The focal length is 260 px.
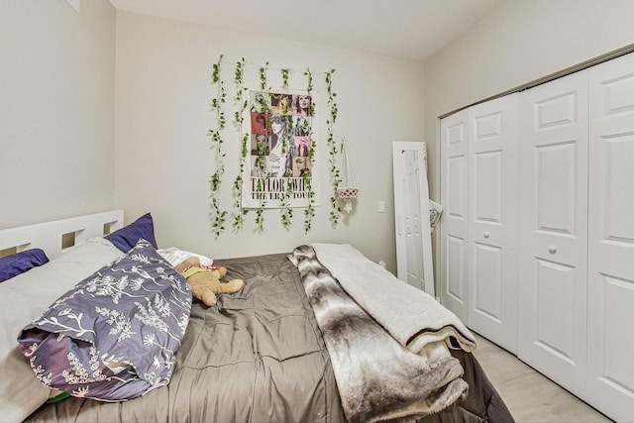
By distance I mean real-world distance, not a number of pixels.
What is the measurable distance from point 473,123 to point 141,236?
2.72 m

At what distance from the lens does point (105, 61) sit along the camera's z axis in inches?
75.0

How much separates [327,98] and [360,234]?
138cm

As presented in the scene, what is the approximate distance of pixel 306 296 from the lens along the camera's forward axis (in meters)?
1.48

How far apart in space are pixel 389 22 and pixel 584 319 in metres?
2.50

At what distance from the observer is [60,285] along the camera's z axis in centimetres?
91

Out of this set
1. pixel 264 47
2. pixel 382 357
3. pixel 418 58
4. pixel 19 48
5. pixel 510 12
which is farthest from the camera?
pixel 418 58

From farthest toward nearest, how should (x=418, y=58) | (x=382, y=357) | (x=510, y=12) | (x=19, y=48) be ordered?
(x=418, y=58), (x=510, y=12), (x=19, y=48), (x=382, y=357)

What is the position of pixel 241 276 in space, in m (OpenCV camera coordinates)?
(-0.53, 0.46, 1.83)

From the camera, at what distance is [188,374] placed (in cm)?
86

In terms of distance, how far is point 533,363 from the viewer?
1814mm

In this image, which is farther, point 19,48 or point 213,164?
point 213,164

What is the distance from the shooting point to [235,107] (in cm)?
226

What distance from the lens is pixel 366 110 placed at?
8.63 feet

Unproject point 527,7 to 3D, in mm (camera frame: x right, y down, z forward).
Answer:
(1432, -1388, 1764)

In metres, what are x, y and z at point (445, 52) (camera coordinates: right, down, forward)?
(1.24, -1.53, 2.50)

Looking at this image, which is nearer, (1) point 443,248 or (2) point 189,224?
(2) point 189,224

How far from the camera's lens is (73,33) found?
61.9 inches

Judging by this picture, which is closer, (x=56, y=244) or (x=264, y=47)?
(x=56, y=244)

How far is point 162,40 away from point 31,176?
4.84 feet

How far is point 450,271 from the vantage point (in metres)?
2.54

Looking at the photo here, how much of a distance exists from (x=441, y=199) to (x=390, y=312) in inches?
73.8

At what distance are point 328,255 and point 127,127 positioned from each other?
1.89m
